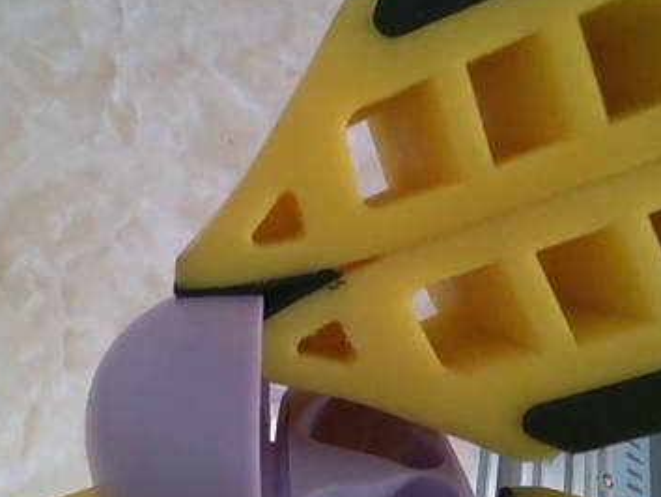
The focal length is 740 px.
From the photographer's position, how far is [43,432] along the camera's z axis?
304mm

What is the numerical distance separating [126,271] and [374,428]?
0.941 ft

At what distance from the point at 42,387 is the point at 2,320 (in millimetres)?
33

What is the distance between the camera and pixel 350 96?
73 mm

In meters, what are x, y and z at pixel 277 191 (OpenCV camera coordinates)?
(-0.005, -0.006, 0.076)

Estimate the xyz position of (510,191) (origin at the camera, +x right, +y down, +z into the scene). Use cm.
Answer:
(1.7, -0.5, 7.1)

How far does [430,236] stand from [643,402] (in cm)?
2.6

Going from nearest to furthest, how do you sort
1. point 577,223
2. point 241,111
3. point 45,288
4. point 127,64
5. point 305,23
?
point 577,223, point 45,288, point 127,64, point 241,111, point 305,23

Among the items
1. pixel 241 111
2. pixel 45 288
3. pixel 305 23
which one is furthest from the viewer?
pixel 305 23

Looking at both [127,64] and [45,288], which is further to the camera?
[127,64]

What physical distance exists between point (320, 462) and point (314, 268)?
0.022m

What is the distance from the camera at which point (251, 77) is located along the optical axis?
0.456m

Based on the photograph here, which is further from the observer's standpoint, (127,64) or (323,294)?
(127,64)

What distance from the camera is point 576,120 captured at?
0.223 ft

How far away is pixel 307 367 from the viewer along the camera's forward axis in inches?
3.08

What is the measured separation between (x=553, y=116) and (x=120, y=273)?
30.8 cm

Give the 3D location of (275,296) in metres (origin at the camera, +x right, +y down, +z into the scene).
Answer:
(-0.006, 0.005, 0.078)

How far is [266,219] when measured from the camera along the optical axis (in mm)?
77

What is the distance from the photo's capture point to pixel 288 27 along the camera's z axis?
49.5 cm

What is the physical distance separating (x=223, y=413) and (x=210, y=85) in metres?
0.392

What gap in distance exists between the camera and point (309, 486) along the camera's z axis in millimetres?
77

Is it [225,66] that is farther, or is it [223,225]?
[225,66]

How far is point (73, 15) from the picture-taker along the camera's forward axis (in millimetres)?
396
